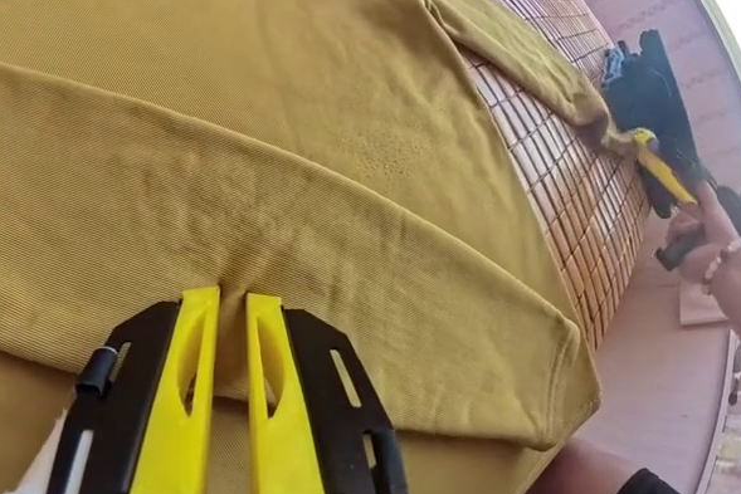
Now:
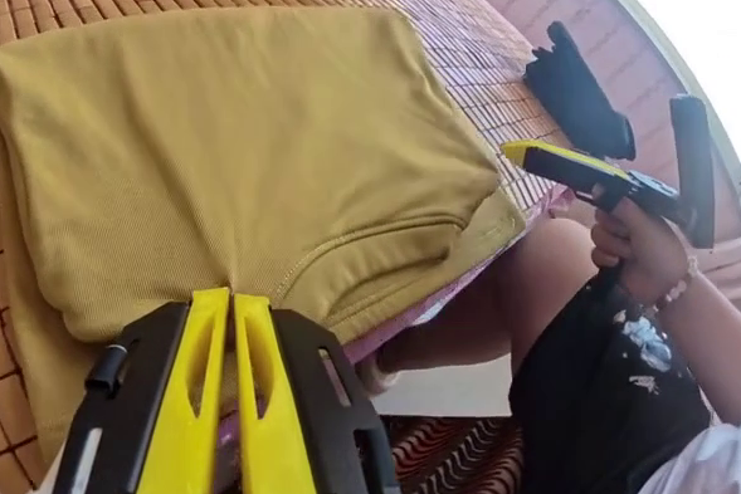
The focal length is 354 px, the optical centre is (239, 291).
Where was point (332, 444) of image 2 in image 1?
on the gripper
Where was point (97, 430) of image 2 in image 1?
on the gripper
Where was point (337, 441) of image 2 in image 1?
on the gripper
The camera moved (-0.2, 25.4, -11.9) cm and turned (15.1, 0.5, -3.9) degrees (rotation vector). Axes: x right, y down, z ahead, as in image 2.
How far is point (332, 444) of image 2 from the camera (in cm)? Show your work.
Match in image 1: it moves with the camera, so can't triangulate
Depth ≈ 7.1 cm
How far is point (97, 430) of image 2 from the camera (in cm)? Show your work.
Match in image 1: it moves with the camera, so can't triangulate
Depth ≈ 7.2 cm
